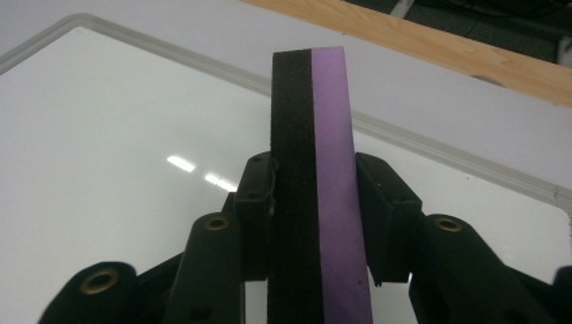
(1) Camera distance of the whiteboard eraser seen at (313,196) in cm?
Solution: 9.2
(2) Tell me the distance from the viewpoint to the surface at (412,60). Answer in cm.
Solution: 28.4
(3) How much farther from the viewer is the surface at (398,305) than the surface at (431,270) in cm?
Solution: 9.3
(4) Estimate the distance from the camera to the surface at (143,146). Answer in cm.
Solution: 20.3
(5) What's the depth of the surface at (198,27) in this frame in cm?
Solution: 29.6
